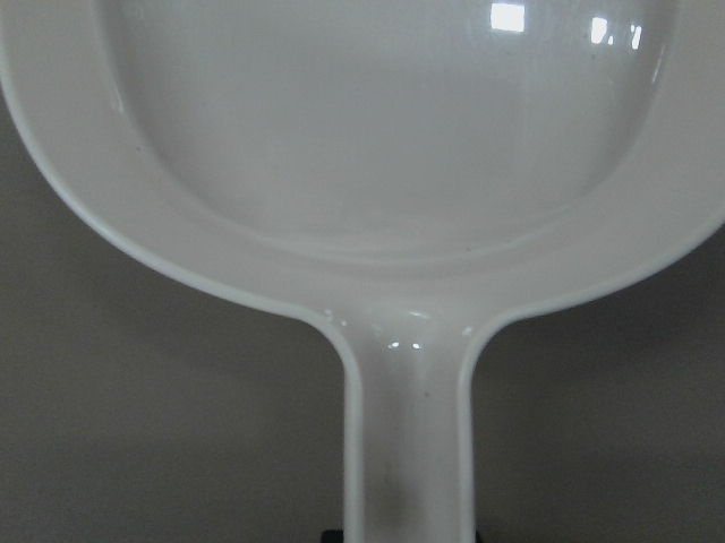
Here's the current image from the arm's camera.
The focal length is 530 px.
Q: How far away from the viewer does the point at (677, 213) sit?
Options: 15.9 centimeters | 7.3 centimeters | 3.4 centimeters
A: 15.9 centimeters
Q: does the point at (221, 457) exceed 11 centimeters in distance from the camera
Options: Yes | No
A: Yes
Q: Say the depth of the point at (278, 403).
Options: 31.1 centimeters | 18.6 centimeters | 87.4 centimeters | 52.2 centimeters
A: 18.6 centimeters
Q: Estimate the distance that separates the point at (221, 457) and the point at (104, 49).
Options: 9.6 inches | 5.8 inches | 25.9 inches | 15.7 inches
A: 5.8 inches
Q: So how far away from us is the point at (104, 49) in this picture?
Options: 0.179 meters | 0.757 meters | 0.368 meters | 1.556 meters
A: 0.179 meters
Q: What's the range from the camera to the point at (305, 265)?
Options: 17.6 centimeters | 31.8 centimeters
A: 17.6 centimeters
